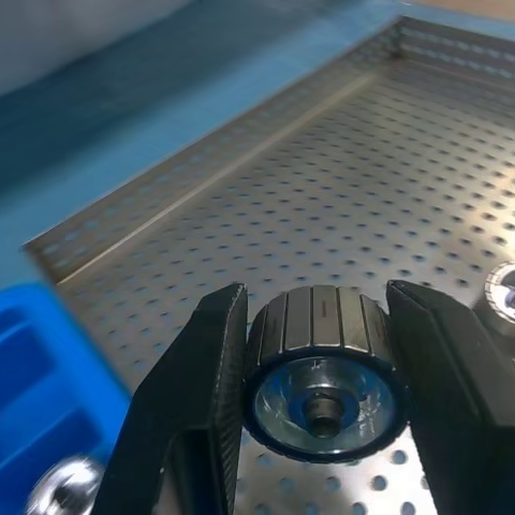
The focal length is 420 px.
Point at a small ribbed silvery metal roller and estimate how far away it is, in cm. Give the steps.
Position in the image: (325, 388)
Endpoints: (325, 285), (325, 461)
Span in pixels = 461 - 285 = 176 px
Physical span ≈ 3.6 cm
Distance from the camera = focal length * physical span / span in pixels = 420 * 3.6 / 176 = 8.6 cm
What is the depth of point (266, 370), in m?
0.08
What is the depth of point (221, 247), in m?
0.30
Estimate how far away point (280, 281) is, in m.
0.27
